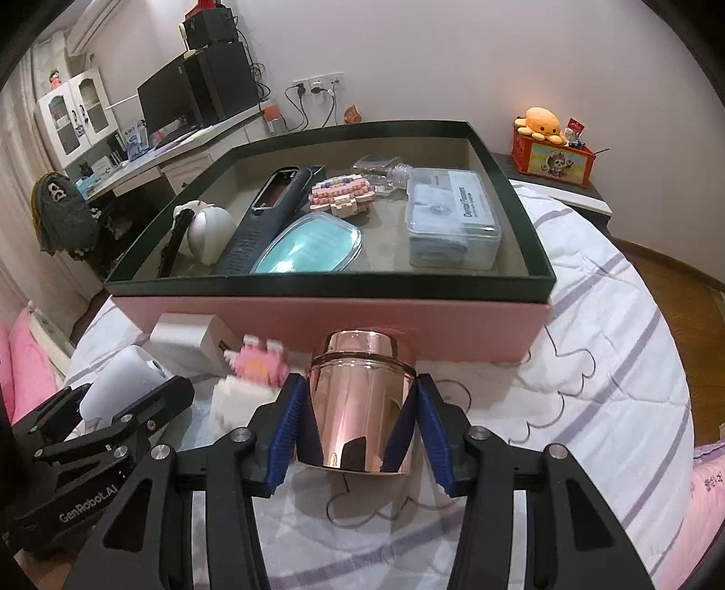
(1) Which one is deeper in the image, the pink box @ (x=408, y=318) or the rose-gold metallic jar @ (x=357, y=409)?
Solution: pink box
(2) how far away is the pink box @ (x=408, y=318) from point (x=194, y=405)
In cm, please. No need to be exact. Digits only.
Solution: 13
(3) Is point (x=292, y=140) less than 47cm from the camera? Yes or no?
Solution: Yes
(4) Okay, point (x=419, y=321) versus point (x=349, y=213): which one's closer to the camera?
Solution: point (x=419, y=321)
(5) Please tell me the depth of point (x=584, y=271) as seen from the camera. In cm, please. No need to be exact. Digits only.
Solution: 16
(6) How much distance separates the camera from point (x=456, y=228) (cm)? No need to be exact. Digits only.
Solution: 16
